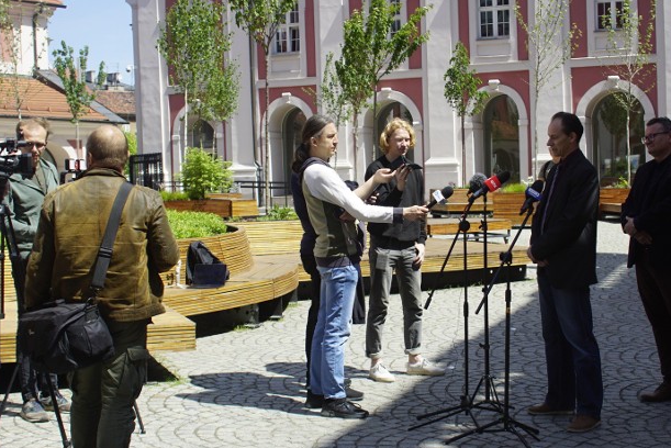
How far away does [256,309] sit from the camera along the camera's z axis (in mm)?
10739

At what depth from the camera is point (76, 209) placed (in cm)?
503

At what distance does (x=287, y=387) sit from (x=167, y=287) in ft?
8.96

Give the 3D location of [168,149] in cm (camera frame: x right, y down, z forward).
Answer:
(-633, -281, 3987)

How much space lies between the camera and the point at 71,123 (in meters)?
40.0

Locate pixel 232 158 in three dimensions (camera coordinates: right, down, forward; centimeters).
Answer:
(-376, -238, 3821)

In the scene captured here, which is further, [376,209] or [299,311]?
[299,311]

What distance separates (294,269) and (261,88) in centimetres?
2665

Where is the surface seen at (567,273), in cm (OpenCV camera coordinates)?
(141, 31, 630)

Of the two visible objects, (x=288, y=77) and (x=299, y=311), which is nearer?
(x=299, y=311)

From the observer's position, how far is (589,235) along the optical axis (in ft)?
20.9

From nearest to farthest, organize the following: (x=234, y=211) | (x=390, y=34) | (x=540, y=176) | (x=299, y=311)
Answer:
(x=540, y=176) < (x=299, y=311) < (x=234, y=211) < (x=390, y=34)

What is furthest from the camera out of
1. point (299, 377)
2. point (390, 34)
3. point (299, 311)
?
point (390, 34)

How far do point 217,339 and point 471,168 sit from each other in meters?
25.5

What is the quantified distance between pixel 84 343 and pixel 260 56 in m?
33.2

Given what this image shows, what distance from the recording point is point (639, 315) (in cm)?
1071

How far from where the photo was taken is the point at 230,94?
3624cm

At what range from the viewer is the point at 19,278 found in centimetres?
658

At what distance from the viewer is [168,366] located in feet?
27.3

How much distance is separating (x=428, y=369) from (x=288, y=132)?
31.6 metres

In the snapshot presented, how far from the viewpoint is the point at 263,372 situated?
8374 mm

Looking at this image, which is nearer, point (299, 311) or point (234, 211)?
point (299, 311)

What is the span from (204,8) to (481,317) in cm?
2537
